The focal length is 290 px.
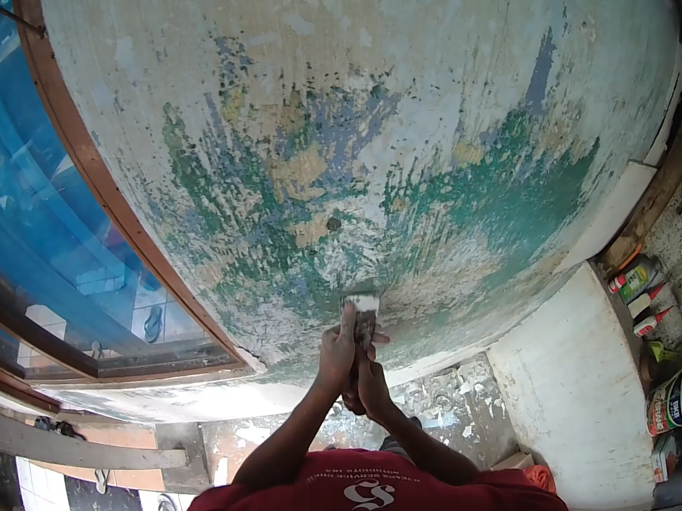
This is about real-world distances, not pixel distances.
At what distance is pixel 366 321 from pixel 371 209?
192mm

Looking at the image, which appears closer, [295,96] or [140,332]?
[295,96]

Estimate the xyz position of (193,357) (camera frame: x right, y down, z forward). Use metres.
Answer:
(-0.359, 0.250, 0.603)

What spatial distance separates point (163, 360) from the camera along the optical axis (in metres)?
0.588

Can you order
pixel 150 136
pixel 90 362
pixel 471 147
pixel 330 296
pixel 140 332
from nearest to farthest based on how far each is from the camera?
pixel 150 136
pixel 471 147
pixel 330 296
pixel 90 362
pixel 140 332

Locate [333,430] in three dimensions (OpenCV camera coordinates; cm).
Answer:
(-2.5, 87.8, 124.7)

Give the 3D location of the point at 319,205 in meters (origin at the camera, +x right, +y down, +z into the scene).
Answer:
(-0.021, -0.048, 0.272)

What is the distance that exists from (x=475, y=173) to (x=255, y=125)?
0.236 meters

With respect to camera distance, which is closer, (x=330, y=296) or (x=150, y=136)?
(x=150, y=136)

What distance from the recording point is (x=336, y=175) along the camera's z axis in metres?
0.249

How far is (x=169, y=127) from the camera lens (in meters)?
0.165

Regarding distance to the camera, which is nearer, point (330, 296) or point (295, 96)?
point (295, 96)

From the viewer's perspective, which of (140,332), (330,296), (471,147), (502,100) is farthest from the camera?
(140,332)

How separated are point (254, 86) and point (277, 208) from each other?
121 millimetres

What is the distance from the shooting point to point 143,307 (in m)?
1.705

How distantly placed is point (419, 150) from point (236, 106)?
165 millimetres

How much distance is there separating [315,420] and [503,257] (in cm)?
43.1

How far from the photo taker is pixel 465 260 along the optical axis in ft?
1.456

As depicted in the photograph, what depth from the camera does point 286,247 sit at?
1.007 feet

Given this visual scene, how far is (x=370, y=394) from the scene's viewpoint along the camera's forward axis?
1.276ft

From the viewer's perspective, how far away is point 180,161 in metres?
0.189

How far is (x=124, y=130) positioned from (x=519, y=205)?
46.9 centimetres

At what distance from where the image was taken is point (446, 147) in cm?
25.3
